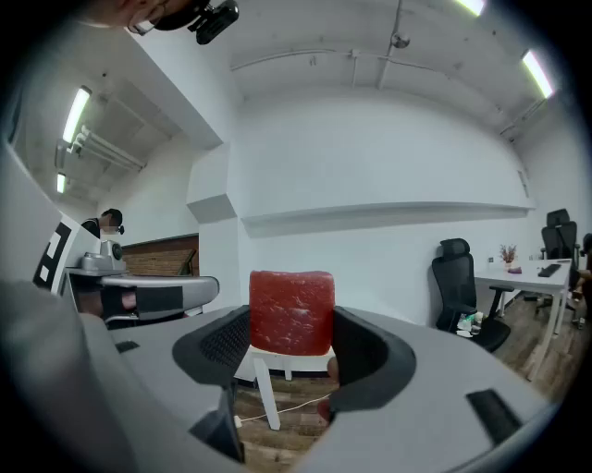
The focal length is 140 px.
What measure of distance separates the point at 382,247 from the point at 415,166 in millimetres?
773

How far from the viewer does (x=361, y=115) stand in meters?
1.05

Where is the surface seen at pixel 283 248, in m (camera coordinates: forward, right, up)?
(1.128, -0.103, -0.101)

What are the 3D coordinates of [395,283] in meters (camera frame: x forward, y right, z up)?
(0.967, 0.807, -0.379)

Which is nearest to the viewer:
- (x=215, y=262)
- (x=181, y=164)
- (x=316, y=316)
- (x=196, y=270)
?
(x=316, y=316)

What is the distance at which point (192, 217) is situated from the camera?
3.754 feet

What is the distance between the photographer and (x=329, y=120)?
108.2 centimetres

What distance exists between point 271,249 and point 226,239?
1.212ft

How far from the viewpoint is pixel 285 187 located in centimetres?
103.2

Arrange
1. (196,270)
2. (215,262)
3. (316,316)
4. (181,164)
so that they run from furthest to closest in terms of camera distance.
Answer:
(181,164), (196,270), (215,262), (316,316)

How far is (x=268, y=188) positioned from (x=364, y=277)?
1.03 meters

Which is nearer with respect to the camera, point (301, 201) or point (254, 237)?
point (301, 201)

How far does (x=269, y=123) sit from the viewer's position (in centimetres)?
114.6

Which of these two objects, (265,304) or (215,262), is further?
(215,262)

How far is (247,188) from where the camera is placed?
106.7 cm

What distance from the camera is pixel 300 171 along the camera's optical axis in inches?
40.79

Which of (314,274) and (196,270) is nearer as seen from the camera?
(314,274)

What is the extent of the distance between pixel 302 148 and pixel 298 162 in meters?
0.15

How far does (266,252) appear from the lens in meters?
1.14

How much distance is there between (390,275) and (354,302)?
365mm

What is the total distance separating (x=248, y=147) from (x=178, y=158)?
1023 mm

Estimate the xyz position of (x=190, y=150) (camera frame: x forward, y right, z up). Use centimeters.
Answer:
(127.0, -126.2, 103.3)

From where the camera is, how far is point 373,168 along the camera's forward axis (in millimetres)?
962
